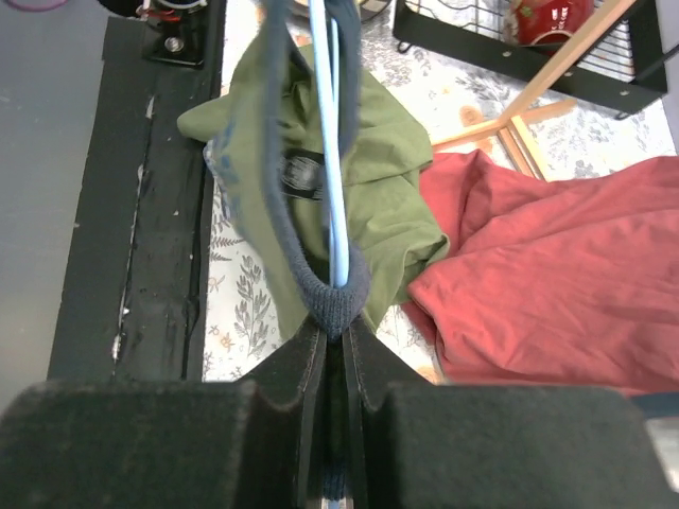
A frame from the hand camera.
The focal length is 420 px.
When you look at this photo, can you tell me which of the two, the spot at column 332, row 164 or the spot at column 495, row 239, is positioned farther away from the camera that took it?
the spot at column 495, row 239
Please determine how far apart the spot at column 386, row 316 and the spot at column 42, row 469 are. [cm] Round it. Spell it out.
forty-five centimetres
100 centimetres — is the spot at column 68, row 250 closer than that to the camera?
yes
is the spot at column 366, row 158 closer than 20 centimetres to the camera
no
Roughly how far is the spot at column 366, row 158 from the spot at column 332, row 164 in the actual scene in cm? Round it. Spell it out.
thirty-six centimetres
